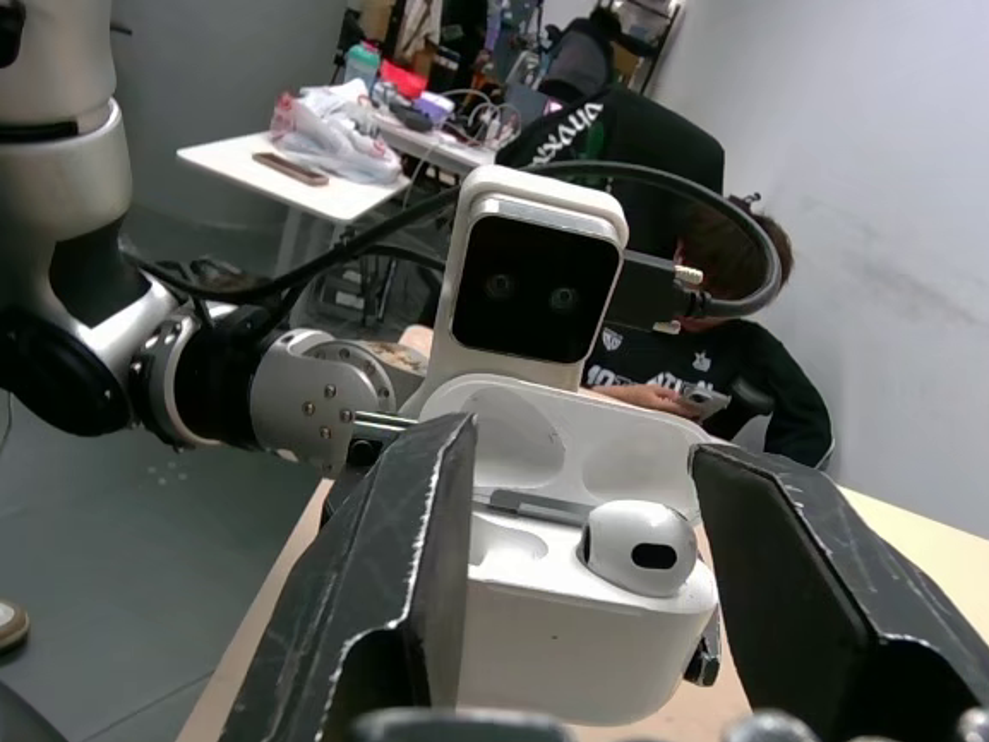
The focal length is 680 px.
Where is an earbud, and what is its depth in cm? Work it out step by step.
Location: (638, 544)
Opposite edges: (587, 525), (693, 565)
Size in the image = √((693 − 587)² + (565 − 525)²) = 113 px
True size ≈ 1.9 cm
Depth = focal length × true size / size in the image = 680 × 1.9 / 113 = 11.4 cm
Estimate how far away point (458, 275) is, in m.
0.172
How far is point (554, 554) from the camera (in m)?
0.120
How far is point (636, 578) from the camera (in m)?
0.113
